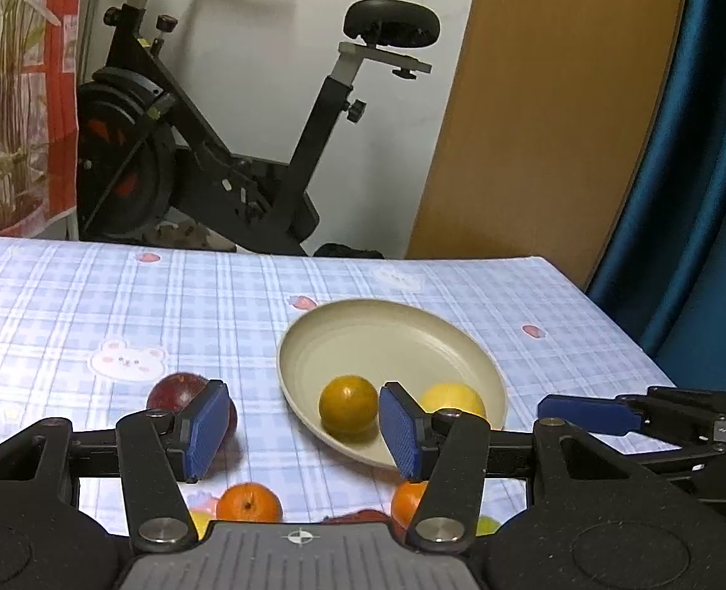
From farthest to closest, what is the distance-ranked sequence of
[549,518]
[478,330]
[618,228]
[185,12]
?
[185,12], [618,228], [478,330], [549,518]

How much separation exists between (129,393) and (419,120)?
1142mm

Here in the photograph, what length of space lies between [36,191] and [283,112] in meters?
0.723

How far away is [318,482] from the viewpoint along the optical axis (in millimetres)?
304

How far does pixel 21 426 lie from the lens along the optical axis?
0.854ft

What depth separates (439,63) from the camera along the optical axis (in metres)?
1.162

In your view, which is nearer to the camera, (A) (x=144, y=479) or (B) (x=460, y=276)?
(A) (x=144, y=479)

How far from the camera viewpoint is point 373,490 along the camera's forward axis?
1.012ft

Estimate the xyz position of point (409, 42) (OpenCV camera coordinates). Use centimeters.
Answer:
(11.1, -52.3, 88.0)

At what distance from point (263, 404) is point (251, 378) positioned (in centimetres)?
2.8

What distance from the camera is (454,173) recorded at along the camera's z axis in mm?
688

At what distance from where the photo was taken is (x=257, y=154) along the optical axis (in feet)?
4.431

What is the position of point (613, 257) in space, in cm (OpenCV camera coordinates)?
(41.0, -5.7, 68.7)

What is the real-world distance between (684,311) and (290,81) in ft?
3.716

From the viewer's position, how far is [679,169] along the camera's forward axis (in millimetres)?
584

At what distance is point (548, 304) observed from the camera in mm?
593

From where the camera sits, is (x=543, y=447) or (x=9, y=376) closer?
(x=543, y=447)

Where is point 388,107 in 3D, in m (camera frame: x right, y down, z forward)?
(0.080, -0.519, 1.239)

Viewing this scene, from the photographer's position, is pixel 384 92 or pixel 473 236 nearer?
pixel 473 236

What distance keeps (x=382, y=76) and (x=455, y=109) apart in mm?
653

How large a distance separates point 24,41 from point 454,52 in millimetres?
1069

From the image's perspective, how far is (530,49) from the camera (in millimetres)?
568

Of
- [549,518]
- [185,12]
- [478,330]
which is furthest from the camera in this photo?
[185,12]
